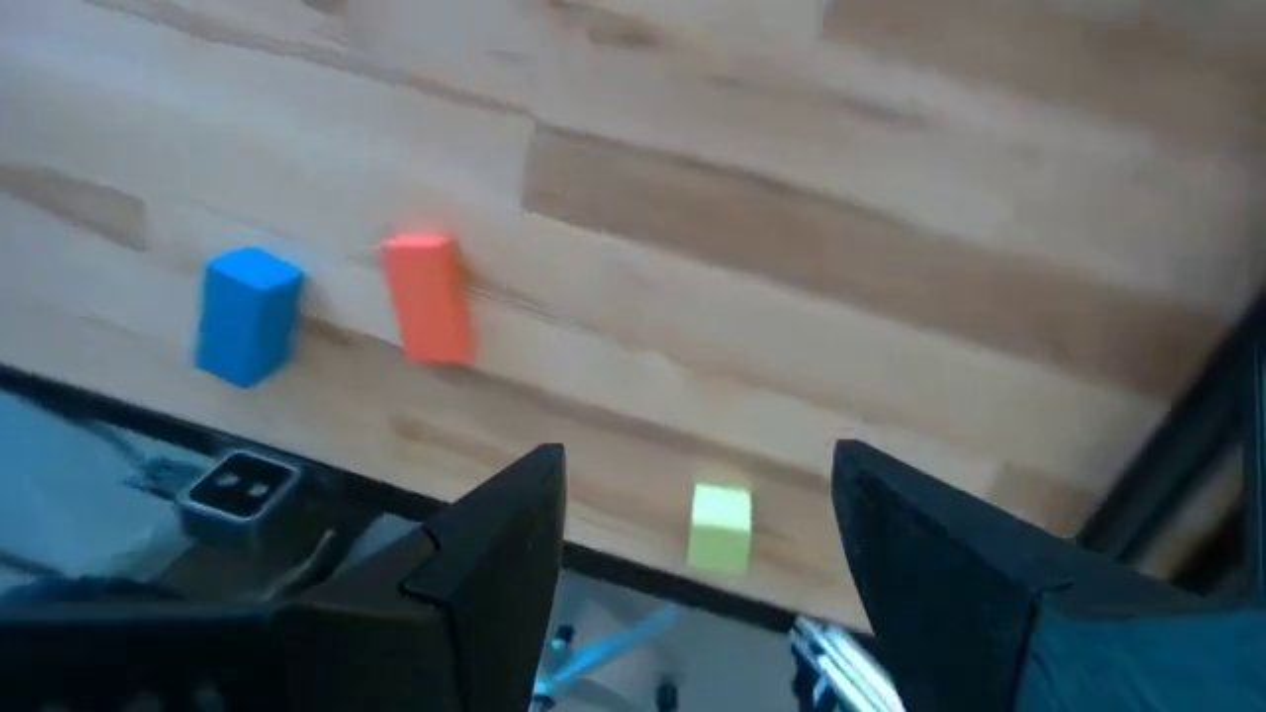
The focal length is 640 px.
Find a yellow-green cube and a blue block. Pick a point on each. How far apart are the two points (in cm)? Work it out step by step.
Yellow-green cube: at (719, 552), depth ~ 32.1 cm
Blue block: at (252, 283), depth ~ 29.6 cm
Difference in the image plane ~ 25.7 cm
Depth difference = 32.1 - 29.6 = 2.5 cm
Straight-line distance = sqrt(difference in the image plane**2 + depth difference**2) = sqrt(25.7**2 + 2.5**2) = 25.8 cm
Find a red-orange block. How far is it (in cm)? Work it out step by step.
Position in the image: (420, 256)
Edge pixels: (416, 235), (436, 362)
Span in pixels = sqrt((436 - 416)**2 + (362 - 235)**2) = 129 px
Actual span ~ 6.2 cm
Distance = focal length * actual span / span in pixels = 640 * 6.2 / 129 = 30.8 cm
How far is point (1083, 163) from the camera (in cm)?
24.8
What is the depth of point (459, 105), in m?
0.276
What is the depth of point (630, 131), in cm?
27.0
